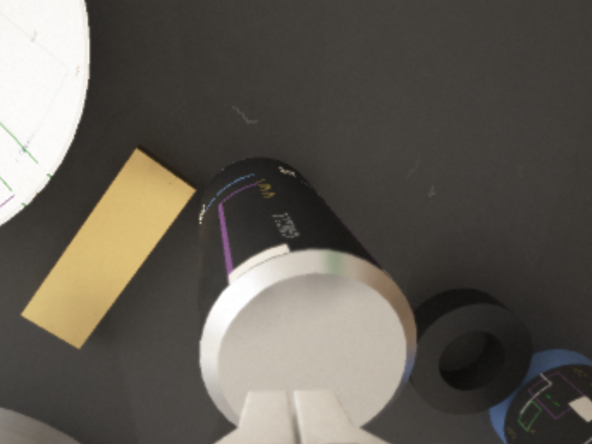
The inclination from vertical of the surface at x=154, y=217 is 90°.
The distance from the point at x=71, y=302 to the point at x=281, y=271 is 15 cm.
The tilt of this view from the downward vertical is 18°.
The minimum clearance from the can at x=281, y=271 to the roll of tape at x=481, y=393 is 7 cm.
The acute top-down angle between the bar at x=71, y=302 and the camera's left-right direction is 51°.
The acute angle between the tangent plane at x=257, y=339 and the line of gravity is 90°.
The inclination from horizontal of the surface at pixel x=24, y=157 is 44°.
